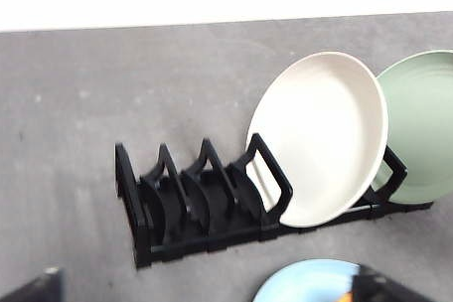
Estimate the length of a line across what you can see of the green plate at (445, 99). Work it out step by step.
Actual size ≈ 17.8 cm
Edge pixels: (438, 51), (452, 189)
Size in the image = sqrt((452 - 438)^2 + (189 - 51)^2) = 139 px
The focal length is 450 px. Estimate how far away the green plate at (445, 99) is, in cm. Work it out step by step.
Depth = focal length * actual size / size in the image = 450 * 17.8 / 139 = 57.6 cm
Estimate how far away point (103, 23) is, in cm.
82.1
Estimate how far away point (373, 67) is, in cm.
84.0
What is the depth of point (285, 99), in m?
0.57
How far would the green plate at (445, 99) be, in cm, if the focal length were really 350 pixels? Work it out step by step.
Depth = focal length * actual size / size in the image = 350 * 17.8 / 139 = 44.8 cm
